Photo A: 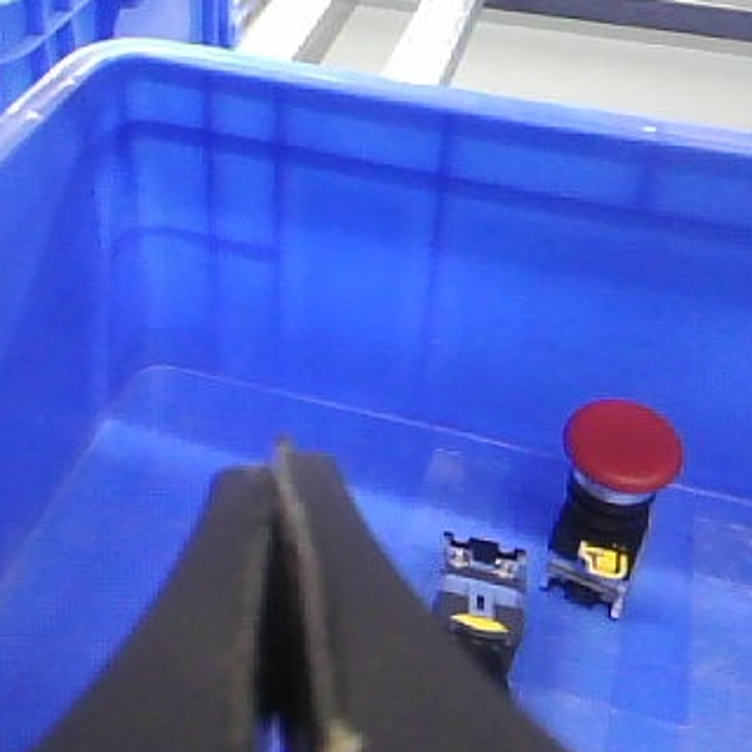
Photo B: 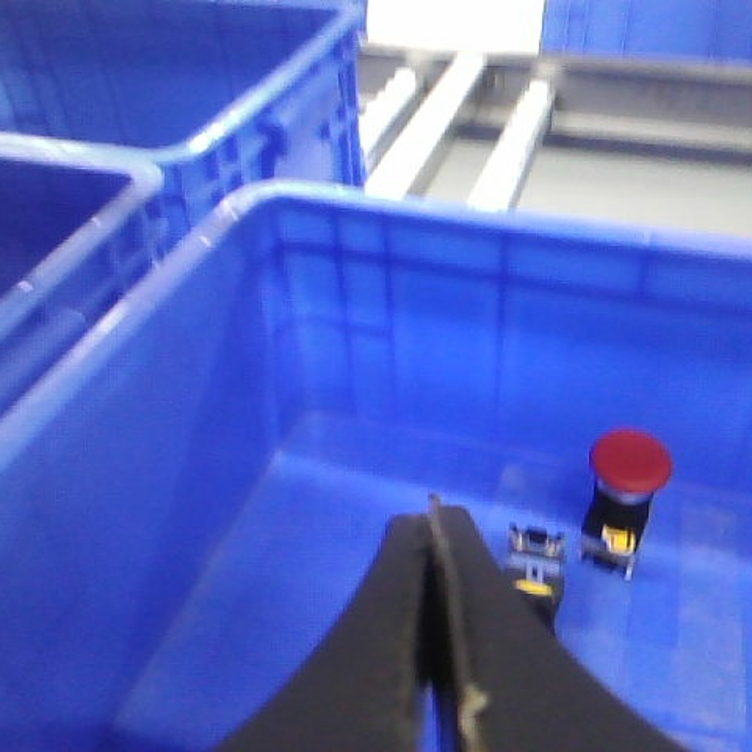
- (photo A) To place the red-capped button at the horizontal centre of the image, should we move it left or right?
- Left.
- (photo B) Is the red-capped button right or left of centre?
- Right.
